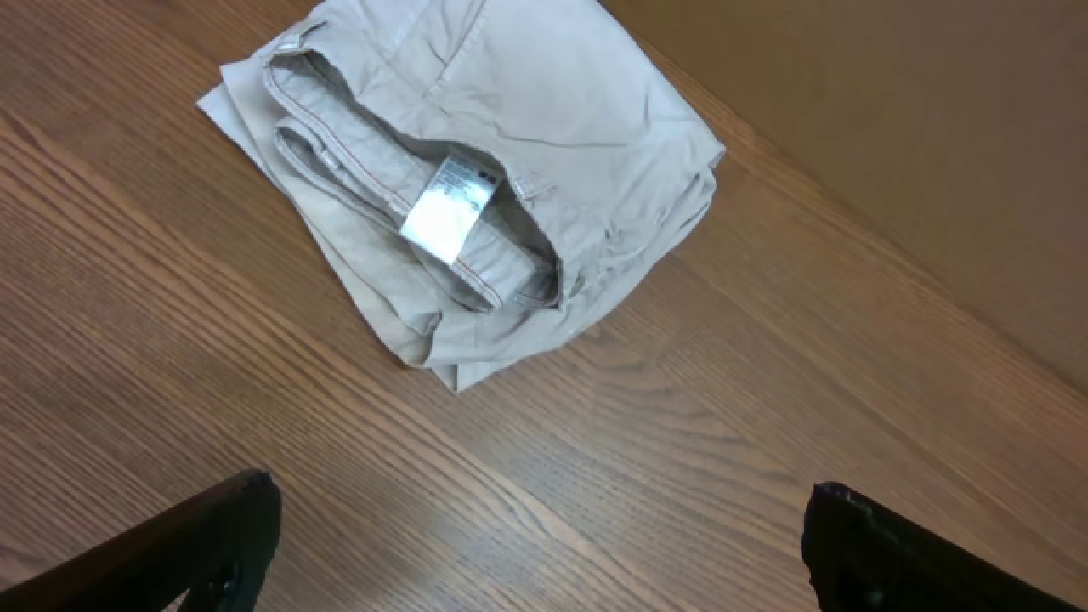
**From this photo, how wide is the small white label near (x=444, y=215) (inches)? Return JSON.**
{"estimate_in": 1.3}

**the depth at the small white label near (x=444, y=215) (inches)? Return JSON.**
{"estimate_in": 13.1}

